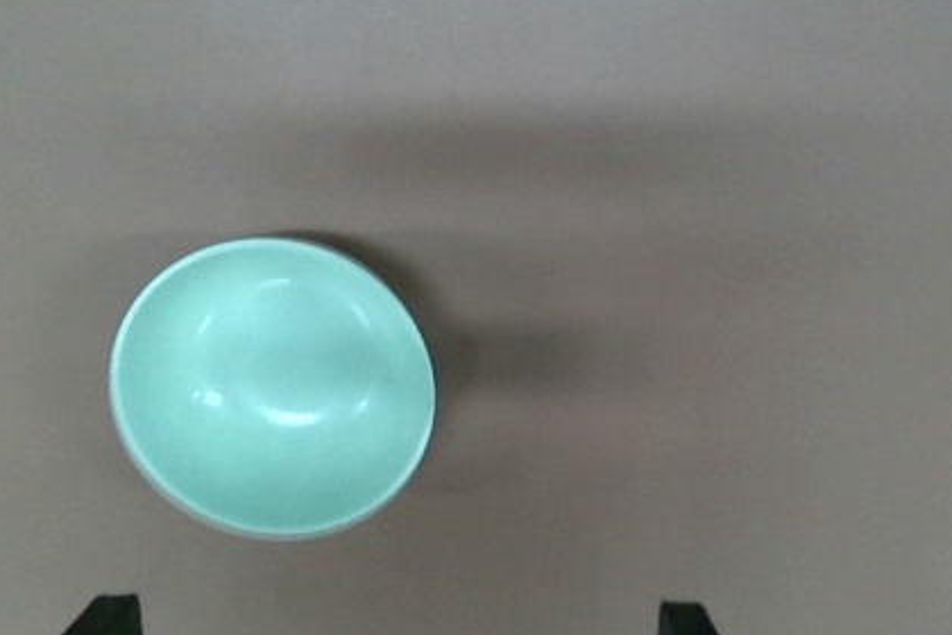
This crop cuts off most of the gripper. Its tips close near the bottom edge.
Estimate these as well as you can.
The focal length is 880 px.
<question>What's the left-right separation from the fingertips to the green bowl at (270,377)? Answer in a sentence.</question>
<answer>Relative to the jaws, the side-to-side position of the green bowl at (270,377) is 78 mm to the left.</answer>
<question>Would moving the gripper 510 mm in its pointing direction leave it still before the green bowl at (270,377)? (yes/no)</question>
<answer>no</answer>
